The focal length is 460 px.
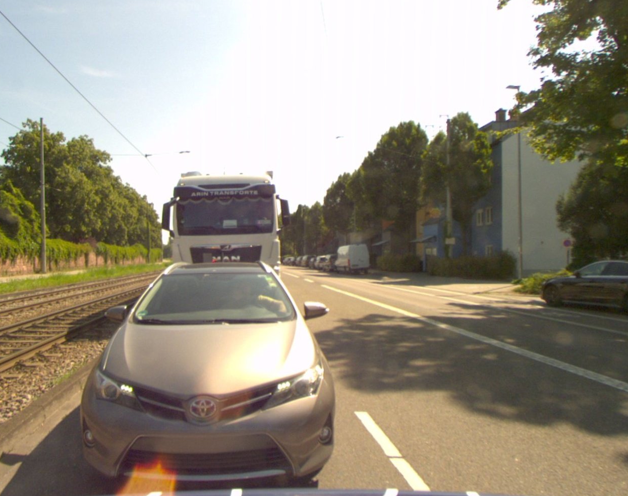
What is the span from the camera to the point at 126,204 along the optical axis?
230 feet

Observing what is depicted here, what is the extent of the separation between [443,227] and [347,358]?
31.7 meters

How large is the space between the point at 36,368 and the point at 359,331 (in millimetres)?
6189

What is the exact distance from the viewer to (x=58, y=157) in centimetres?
4694

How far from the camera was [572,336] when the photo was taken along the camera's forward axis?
993cm

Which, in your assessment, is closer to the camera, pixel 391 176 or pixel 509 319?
pixel 509 319

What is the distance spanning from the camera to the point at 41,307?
43.1ft

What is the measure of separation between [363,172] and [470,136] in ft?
44.6

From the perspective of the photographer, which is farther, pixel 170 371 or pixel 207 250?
pixel 207 250

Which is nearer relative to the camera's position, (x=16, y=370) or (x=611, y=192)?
(x=16, y=370)

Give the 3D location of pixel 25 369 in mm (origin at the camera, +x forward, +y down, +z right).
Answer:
(6186, 1821, -4334)

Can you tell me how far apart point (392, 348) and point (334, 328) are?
2.08m

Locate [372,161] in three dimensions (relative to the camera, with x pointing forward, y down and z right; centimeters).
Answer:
(4309, -774, 475)

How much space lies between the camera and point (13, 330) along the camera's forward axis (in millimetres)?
8542

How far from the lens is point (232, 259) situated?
32.7 feet

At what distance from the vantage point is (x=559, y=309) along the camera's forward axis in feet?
50.1

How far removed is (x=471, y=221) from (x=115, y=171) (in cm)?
4697

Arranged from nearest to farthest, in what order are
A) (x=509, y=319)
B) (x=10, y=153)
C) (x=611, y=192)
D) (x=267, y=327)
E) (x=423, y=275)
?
(x=267, y=327) → (x=509, y=319) → (x=611, y=192) → (x=423, y=275) → (x=10, y=153)

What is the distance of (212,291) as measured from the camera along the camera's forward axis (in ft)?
13.9

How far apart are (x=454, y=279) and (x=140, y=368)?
29987 millimetres

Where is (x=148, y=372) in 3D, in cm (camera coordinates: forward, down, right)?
(291, 84, -113)

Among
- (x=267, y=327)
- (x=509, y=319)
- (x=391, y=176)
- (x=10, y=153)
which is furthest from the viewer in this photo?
(x=10, y=153)

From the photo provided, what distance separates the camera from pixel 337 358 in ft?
23.9
